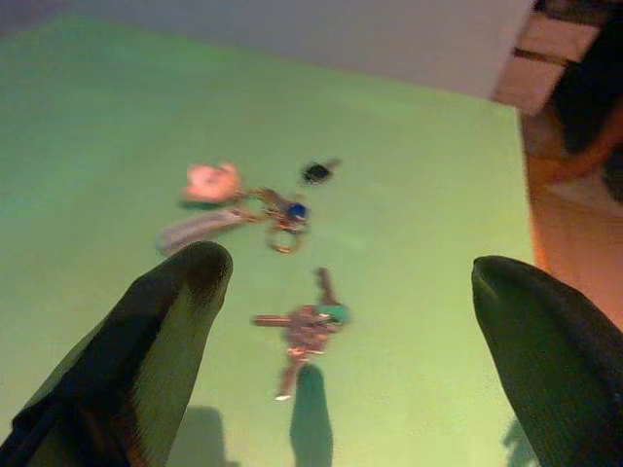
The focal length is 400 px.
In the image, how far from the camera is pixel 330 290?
0.260 meters

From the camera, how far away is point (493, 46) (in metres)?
0.400

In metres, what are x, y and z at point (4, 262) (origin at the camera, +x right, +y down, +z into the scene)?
(-0.198, 0.017, 0.251)

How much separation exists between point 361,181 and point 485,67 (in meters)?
0.215

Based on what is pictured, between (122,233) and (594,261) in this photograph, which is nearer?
(122,233)

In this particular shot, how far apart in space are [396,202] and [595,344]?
0.258 metres

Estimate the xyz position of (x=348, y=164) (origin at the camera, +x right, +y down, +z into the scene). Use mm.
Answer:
(27, -60, 340)

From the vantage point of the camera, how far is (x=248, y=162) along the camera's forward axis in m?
0.328

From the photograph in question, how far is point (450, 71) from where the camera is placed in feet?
1.410

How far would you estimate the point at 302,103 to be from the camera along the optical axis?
0.393 meters

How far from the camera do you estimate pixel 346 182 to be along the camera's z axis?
32.5cm

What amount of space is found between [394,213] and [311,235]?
7.1 centimetres

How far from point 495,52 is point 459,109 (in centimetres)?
6.6

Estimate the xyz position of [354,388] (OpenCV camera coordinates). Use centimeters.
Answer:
(2.2, 8.6, 22.2)

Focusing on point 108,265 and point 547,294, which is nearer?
point 547,294

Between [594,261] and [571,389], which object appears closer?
[571,389]

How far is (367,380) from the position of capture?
0.737 feet

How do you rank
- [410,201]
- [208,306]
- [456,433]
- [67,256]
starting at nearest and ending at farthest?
[208,306], [456,433], [67,256], [410,201]

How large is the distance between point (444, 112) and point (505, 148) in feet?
0.237

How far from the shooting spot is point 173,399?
7.5 cm

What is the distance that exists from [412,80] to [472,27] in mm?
78

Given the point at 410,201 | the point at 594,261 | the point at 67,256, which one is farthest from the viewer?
the point at 594,261

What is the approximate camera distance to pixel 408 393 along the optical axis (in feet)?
0.730
